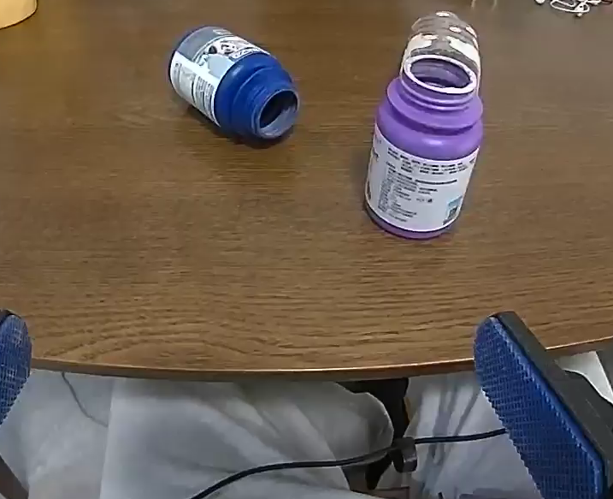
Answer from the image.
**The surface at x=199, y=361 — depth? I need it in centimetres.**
roughly 25.8 centimetres

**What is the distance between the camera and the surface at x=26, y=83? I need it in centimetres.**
roughly 42.3 centimetres

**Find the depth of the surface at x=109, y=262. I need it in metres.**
roughly 0.295 metres

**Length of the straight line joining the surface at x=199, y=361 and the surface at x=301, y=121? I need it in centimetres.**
roughly 21.4 centimetres

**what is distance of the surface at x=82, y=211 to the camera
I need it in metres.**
roughly 0.319 metres

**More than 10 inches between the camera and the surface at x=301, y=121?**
yes

